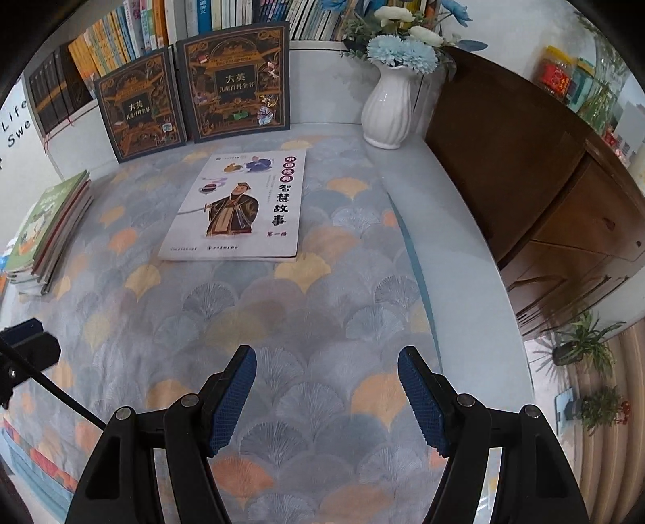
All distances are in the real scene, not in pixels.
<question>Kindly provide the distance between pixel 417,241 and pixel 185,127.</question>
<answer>19 inches</answer>
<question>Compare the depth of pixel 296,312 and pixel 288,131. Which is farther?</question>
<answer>Pixel 288,131</answer>
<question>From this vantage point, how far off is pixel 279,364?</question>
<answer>8 inches</answer>
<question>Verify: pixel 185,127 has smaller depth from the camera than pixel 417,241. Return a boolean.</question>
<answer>False</answer>
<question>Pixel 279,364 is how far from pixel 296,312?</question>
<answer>2 inches</answer>
